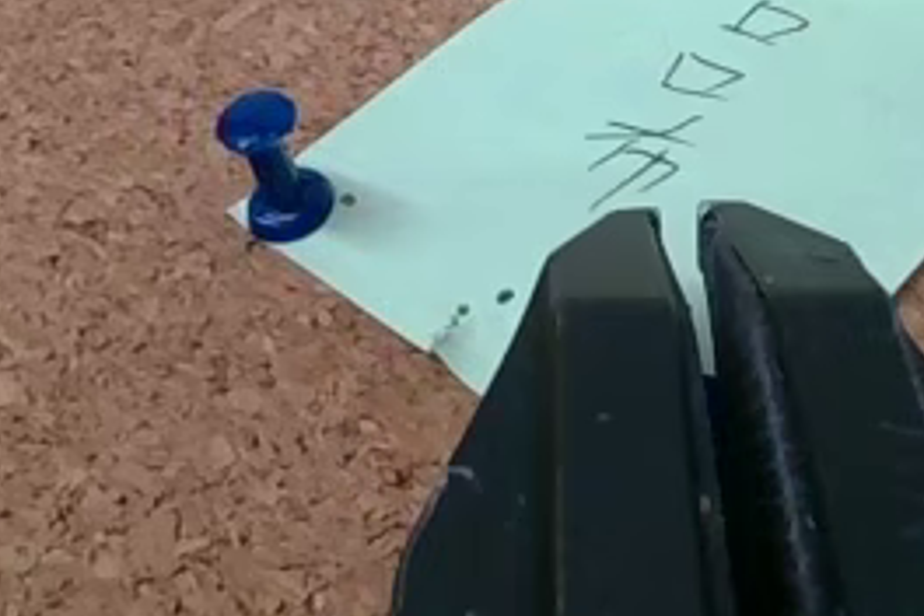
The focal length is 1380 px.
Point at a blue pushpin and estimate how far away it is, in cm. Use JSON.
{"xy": [274, 169], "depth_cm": 11.6}
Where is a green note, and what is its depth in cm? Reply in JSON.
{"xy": [743, 89], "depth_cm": 13.1}
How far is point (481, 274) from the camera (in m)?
0.116
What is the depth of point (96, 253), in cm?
12.0
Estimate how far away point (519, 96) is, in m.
0.132
